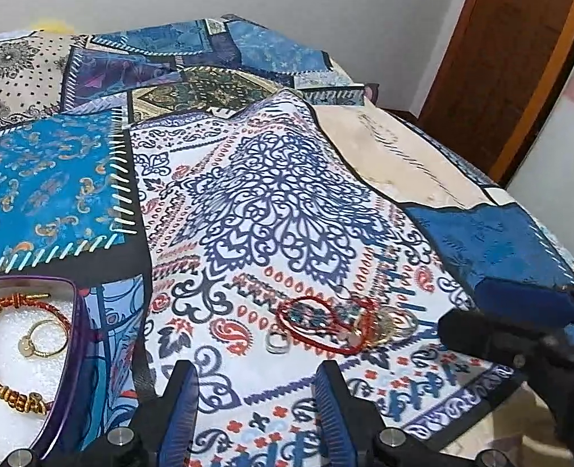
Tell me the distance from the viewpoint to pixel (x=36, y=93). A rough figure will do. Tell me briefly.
Its depth is about 39cm.
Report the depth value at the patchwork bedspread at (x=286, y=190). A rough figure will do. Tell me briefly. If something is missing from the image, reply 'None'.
Roughly 19cm from the viewpoint.
